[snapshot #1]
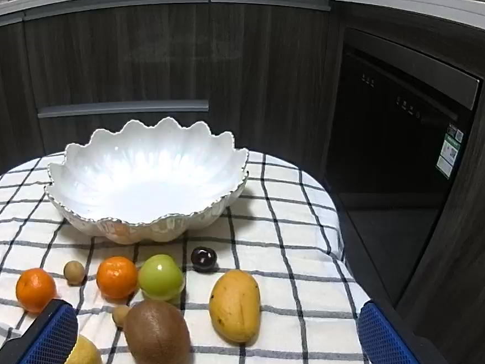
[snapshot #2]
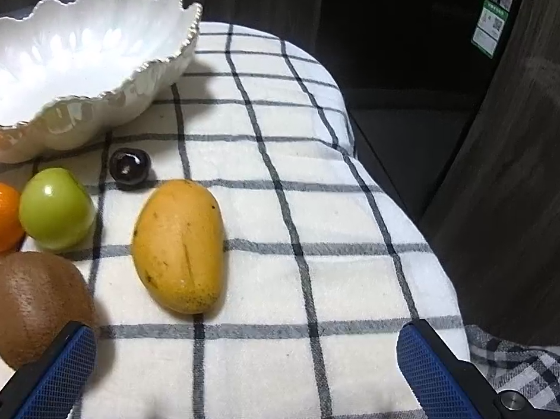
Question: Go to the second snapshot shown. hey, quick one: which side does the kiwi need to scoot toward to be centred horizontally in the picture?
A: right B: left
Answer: A

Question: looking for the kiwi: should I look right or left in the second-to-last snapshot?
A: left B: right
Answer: A

